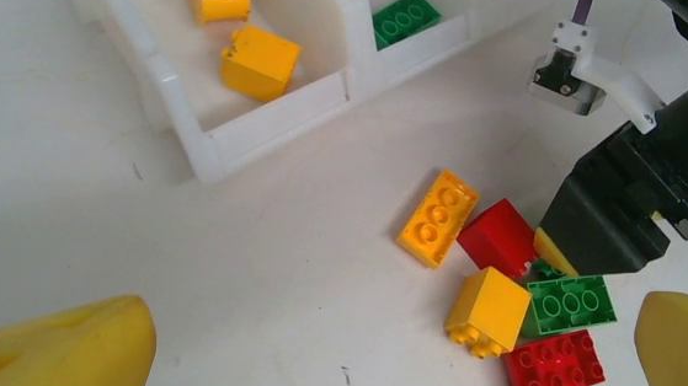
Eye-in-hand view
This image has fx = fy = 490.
If this photo were mirrored left to right, would the red lego located at (499,239) end up on the right half?
=> no
If a crop box centered on the yellow brick located at (432,229) were slid until it was centered on the yellow cube located at (257,65), would it slide left or right?
=> left
With a dark bar growing down from the image's top, would the yellow cube located at (257,65) stay uncovered longer than the red lego located at (499,239)?
=> no
To shift a digital zoom from framing the yellow brick located at (432,229) to framing the yellow cube located at (257,65), which horizontal direction must the view pan in the image, right or left?
=> left
